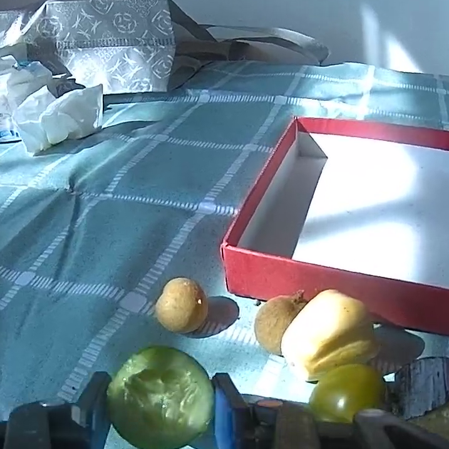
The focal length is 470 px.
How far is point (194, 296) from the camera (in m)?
0.240
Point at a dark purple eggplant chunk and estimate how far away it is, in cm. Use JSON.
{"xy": [433, 380], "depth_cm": 16.1}
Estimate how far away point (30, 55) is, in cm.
55.1
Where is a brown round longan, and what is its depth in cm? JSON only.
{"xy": [273, 317], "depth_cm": 21.6}
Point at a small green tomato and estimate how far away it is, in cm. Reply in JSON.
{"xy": [346, 392], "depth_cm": 17.1}
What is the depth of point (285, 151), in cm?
34.0
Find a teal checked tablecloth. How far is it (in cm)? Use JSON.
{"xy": [66, 221], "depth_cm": 35.4}
